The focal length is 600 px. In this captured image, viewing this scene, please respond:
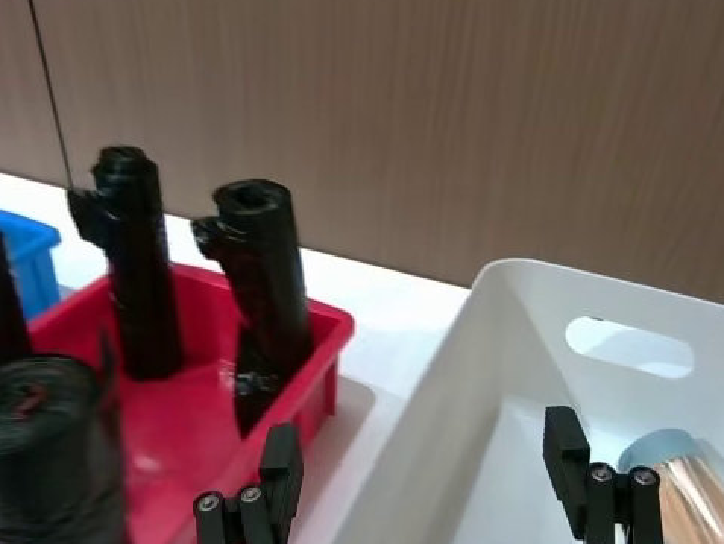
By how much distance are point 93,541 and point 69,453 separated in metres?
0.043

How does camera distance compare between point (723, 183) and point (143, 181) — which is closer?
point (143, 181)

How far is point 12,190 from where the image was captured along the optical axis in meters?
0.695

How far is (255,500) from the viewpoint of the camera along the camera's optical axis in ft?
0.461

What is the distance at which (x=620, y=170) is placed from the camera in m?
0.458

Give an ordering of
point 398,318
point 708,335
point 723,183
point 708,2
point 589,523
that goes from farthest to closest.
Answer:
point 398,318, point 723,183, point 708,2, point 708,335, point 589,523

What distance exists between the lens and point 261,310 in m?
0.343

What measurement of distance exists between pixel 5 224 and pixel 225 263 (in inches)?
10.13

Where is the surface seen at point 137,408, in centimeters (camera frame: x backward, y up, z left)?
(-41.4, -9.0, 14.9)

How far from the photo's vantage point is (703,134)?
421mm

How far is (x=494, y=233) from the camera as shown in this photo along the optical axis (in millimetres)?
528

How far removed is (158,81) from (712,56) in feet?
1.593

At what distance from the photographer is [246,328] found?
0.356 m

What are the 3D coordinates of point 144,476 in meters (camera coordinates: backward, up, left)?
(-0.369, -0.121, 0.128)

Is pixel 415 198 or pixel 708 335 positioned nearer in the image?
pixel 708 335

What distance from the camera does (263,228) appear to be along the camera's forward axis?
31.3 centimetres

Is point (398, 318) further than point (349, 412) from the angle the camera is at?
Yes

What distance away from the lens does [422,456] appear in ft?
0.985

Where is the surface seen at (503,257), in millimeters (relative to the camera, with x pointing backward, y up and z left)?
(-535, 13, -128)

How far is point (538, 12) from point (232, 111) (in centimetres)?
29.4

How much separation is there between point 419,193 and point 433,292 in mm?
93

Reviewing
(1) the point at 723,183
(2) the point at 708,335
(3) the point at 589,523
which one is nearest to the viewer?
(3) the point at 589,523

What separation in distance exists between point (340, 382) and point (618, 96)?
0.300 metres
